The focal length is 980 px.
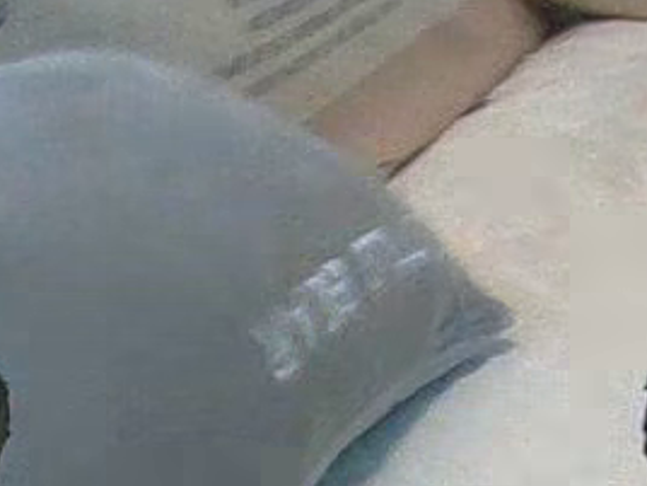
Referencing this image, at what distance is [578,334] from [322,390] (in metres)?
0.17

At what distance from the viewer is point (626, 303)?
0.51 metres

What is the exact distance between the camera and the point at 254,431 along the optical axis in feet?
1.08

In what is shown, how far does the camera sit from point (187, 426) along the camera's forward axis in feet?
1.01

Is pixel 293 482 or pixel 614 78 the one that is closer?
pixel 293 482

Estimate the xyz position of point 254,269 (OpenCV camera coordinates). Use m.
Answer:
(-0.026, 0.010, 0.356)

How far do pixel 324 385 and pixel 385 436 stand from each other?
75 millimetres

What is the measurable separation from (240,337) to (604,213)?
349mm

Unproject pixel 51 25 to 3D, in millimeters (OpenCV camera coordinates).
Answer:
(-148, -117, 534)

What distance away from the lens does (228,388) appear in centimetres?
32.5

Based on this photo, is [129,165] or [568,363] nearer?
[129,165]

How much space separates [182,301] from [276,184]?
8.4cm

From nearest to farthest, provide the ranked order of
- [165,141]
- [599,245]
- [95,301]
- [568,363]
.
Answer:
[95,301], [165,141], [568,363], [599,245]

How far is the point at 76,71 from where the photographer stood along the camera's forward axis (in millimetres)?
375

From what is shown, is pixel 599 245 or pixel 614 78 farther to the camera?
pixel 614 78

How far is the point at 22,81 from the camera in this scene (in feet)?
1.17

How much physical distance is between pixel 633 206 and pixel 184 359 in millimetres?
391

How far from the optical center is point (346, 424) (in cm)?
38.1

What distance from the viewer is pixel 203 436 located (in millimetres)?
311

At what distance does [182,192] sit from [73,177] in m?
0.04

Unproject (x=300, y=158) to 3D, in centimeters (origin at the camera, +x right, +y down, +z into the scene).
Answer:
(-1.1, -3.4, 41.5)

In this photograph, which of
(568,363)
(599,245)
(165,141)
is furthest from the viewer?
(599,245)

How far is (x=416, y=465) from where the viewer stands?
0.41m
